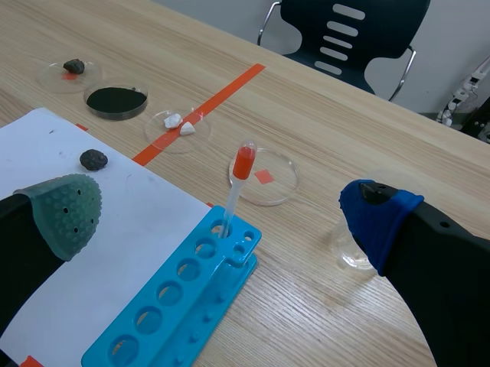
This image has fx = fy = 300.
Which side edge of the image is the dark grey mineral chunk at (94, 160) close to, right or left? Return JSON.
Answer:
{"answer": "left"}
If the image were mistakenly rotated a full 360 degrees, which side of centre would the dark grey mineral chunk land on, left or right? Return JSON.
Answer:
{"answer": "left"}
